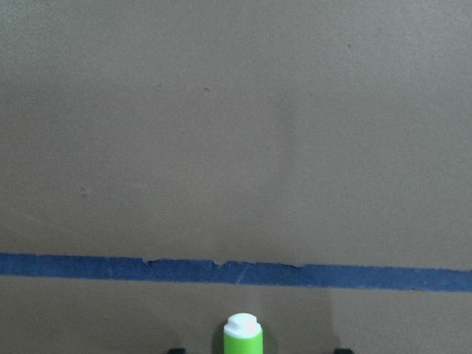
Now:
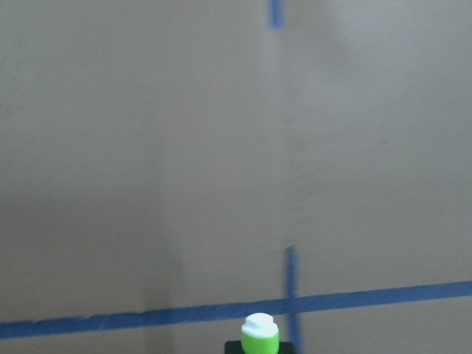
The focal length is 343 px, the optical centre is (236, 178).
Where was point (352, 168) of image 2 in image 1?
out of view
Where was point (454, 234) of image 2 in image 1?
out of view
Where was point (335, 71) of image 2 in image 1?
out of view
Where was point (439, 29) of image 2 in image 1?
out of view
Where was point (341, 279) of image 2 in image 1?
out of view
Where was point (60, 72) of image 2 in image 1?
out of view
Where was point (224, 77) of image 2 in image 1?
out of view
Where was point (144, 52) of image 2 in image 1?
out of view
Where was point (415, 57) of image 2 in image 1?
out of view
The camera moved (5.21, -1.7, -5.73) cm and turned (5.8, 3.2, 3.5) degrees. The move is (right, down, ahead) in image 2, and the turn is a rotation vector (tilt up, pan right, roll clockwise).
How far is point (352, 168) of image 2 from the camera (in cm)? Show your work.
In image 1: out of view, so can't triangulate
Depth by eye ≈ 22.3 cm
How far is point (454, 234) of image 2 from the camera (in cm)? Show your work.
In image 1: out of view, so can't triangulate
Depth by eye ≈ 22.1 cm
